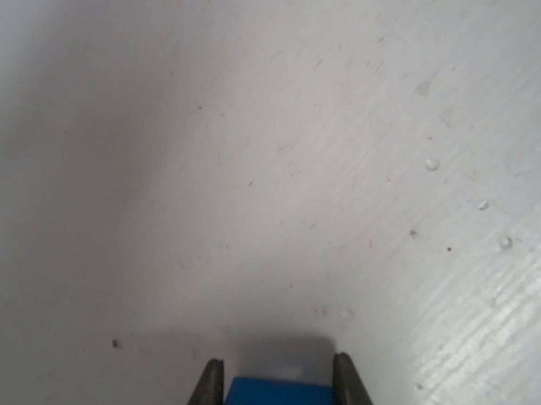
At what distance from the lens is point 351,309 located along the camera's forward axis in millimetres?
97

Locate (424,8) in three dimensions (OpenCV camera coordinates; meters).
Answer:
(0.044, -0.052, 0.089)

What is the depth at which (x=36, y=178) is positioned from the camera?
4.57 inches

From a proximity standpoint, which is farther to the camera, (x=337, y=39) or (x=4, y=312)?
(x=4, y=312)

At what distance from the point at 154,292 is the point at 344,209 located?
0.228 ft

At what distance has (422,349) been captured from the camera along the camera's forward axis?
0.093 meters

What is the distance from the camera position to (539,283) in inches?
3.40

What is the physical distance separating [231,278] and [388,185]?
0.056m

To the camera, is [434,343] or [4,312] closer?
[434,343]

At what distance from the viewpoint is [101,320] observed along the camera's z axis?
0.113 m

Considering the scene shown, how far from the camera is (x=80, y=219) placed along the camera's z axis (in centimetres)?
11.3

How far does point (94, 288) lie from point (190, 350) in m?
0.041

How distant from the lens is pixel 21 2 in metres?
0.115

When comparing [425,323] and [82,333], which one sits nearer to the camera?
[425,323]

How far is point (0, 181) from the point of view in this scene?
4.69 inches

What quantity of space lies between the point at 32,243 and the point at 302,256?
0.101m

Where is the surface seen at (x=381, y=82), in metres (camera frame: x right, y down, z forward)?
(0.033, -0.033, 0.092)

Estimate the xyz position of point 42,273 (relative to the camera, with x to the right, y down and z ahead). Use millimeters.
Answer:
(-85, 25, 117)

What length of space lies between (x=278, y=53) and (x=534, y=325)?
0.339 ft

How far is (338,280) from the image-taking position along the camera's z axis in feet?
0.318

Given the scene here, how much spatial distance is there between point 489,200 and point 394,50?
48 mm
